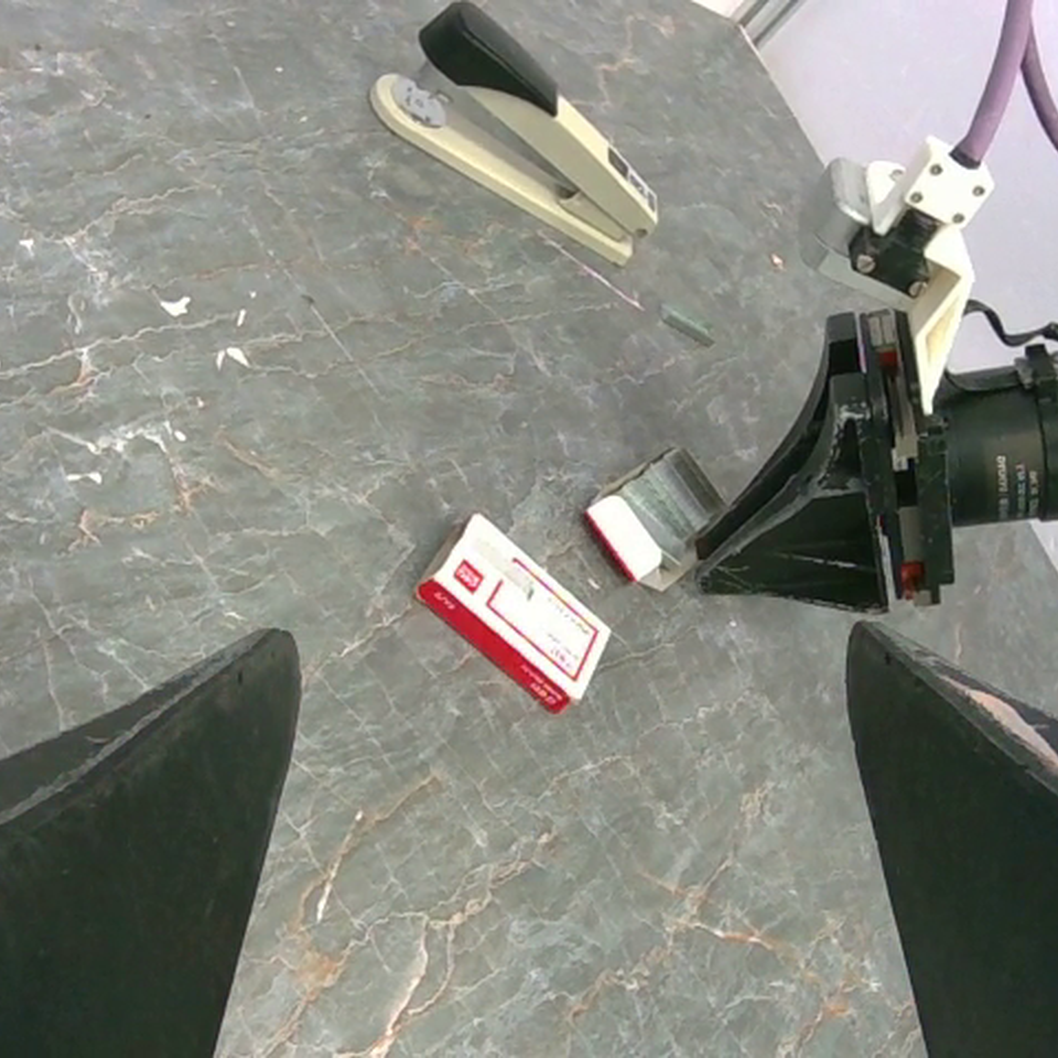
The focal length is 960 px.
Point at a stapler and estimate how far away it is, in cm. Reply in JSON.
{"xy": [446, 111], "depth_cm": 46.2}
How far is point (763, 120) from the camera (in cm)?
75.8
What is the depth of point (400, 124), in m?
0.440
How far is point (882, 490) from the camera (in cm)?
33.3
